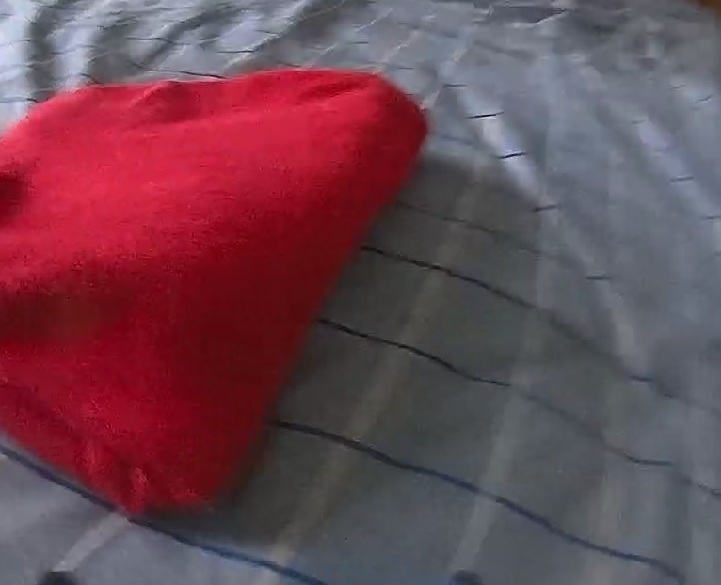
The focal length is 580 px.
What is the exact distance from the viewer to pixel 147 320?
164 millimetres

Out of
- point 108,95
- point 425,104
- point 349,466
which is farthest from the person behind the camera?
point 425,104

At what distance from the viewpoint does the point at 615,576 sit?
16.4 centimetres

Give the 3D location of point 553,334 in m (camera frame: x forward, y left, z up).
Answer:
(0.244, -0.085, -0.015)

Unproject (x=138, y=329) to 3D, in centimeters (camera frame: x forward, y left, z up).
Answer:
(16.3, 6.5, -1.0)

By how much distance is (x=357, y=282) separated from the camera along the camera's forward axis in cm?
23.9

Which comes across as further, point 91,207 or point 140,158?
point 140,158

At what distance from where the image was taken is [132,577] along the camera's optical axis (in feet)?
0.43

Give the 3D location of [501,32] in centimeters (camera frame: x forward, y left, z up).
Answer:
(68.2, -18.9, 33.9)

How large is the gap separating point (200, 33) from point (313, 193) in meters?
0.34

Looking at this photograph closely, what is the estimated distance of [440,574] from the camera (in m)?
0.15

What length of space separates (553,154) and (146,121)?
26.6cm

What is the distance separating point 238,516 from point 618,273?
239 mm

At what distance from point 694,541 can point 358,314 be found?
0.16m

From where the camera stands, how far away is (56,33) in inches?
17.73

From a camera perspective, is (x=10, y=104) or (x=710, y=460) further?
(x=10, y=104)

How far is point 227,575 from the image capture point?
0.455 ft

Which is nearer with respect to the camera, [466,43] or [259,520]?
[259,520]

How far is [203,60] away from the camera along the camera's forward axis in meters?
0.42

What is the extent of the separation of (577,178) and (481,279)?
0.16 m

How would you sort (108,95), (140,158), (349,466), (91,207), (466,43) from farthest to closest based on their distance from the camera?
(466,43) → (108,95) → (140,158) → (91,207) → (349,466)

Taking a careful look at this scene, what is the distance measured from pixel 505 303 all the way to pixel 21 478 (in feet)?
0.66

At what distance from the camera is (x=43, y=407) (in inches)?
6.07
